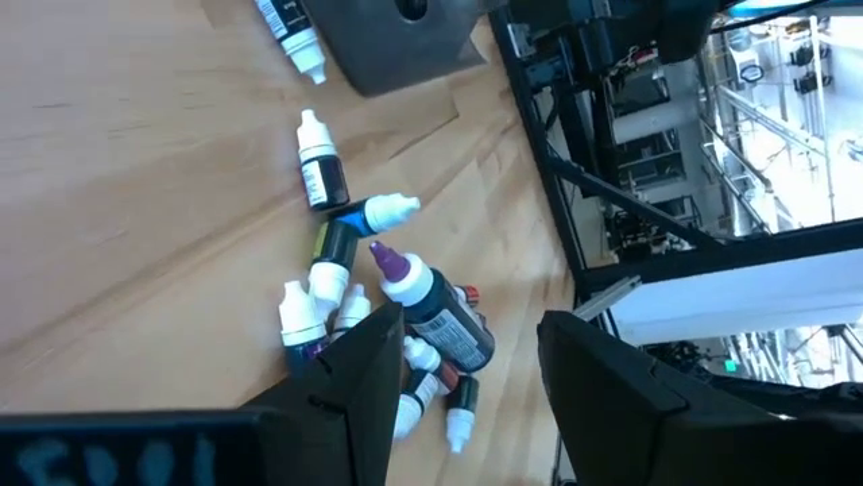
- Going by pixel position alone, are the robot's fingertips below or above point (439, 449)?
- Above
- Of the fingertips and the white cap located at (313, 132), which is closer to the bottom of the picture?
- The fingertips
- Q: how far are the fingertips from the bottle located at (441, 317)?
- 10.1 cm
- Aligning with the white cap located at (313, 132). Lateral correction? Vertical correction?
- Left: 6.0 cm and up: 3.8 cm
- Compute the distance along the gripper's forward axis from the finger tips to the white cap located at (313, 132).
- 8.5 cm
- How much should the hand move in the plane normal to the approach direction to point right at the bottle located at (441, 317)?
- Left: 0.7 cm and down: 4.8 cm
